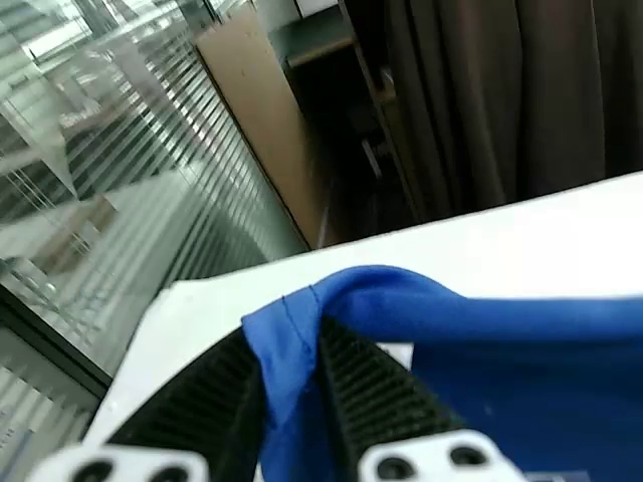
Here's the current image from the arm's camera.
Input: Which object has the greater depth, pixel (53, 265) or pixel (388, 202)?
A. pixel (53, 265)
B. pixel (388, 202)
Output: B
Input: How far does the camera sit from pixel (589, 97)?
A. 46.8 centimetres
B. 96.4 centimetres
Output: B
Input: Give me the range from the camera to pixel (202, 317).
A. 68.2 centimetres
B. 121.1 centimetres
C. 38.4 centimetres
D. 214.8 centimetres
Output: A
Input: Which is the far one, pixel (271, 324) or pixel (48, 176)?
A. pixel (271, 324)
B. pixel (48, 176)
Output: B
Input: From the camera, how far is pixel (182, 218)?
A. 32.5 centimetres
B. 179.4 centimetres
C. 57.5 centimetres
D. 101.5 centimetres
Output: D
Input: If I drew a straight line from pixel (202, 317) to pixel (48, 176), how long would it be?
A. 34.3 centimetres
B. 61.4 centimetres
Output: A
